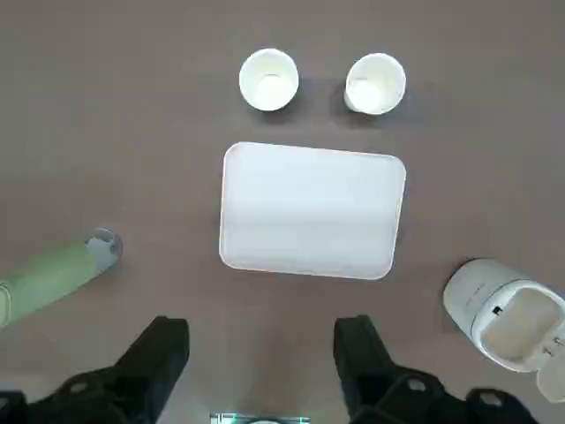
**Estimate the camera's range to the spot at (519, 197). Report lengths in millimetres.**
The camera is 583 millimetres from the spot at (519, 197).

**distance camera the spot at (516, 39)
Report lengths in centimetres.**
It's about 53.7 centimetres away.

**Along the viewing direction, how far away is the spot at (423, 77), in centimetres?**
Estimated at 54.9 centimetres.

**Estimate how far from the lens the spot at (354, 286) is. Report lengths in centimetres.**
Estimated at 61.4 centimetres.

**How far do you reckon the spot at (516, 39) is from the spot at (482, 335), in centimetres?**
The distance is about 46.4 centimetres.

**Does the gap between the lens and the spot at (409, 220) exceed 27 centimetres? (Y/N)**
Y.

